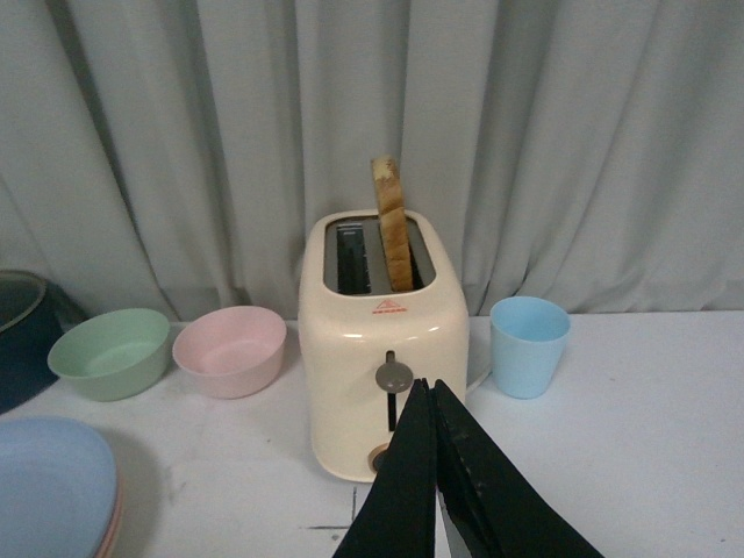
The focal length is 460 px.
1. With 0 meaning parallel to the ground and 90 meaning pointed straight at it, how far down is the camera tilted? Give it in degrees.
31
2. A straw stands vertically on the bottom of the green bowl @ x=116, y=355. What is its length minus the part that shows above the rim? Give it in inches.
1.7
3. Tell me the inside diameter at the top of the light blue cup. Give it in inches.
2.8
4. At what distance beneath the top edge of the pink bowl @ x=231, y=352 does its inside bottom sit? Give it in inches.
1.7
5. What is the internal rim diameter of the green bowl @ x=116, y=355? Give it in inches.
4.2
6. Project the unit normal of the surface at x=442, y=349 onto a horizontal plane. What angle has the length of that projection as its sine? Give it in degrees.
81
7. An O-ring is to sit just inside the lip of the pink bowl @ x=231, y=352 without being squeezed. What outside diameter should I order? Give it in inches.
4.2
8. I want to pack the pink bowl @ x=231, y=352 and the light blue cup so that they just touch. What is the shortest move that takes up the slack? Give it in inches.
8.3
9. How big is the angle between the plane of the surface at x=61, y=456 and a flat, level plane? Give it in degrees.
43
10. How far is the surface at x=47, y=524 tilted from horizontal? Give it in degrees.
5
